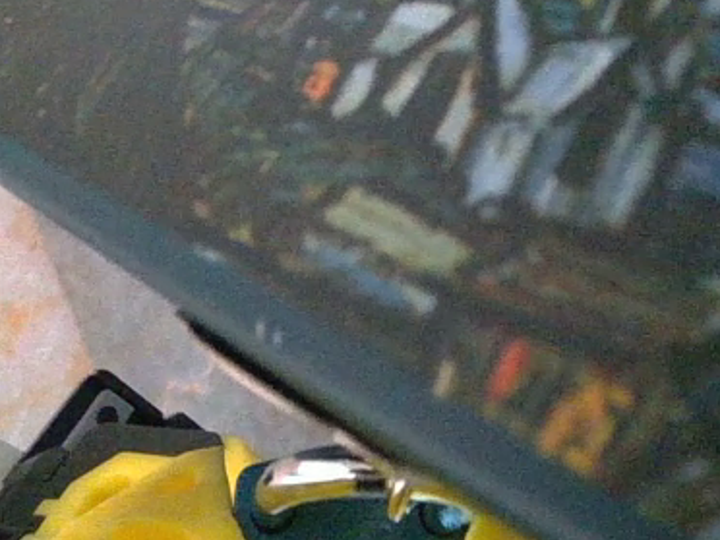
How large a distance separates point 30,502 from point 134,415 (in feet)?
0.151

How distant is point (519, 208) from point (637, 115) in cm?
1.2

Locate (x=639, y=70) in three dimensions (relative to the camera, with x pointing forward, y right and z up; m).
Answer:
(0.059, 0.022, 0.016)

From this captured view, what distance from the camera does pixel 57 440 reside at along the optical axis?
0.188 metres

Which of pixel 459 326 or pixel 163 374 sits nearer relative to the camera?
pixel 459 326

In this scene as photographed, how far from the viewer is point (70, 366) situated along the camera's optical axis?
693 mm

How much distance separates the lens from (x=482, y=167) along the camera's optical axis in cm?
6.2

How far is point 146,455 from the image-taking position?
0.492 feet

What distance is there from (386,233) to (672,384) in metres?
0.025

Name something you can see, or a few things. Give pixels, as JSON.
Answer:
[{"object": "padlock", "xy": [345, 529]}]

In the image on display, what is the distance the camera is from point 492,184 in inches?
2.40

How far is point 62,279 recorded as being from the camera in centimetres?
58.1

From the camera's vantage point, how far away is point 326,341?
2.48 inches

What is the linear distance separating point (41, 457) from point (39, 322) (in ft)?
1.825

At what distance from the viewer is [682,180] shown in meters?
0.056

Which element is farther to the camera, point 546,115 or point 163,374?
point 163,374

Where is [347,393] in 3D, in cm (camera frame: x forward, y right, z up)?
(6.1, -0.1, -1.0)
